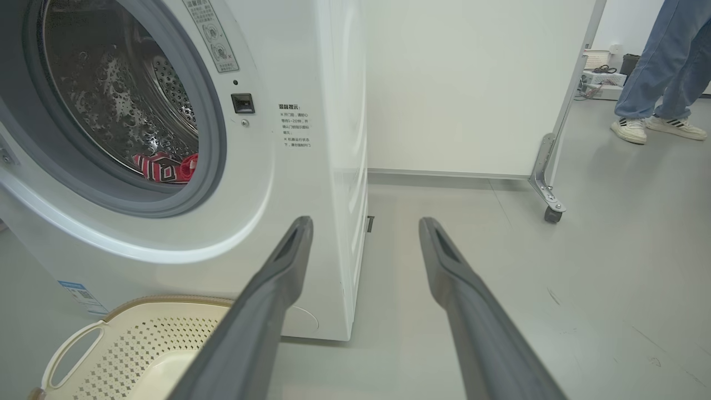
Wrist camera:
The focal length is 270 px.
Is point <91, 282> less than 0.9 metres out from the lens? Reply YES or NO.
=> YES.
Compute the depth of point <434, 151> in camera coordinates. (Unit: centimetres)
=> Approximately 90.0 centimetres.
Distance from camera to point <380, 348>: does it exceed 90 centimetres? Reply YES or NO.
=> NO.
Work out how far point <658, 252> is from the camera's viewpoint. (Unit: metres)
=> Approximately 0.683 metres.
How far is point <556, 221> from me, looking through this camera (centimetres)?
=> Approximately 80.1 centimetres.
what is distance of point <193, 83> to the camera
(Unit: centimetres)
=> Approximately 27.3 centimetres.
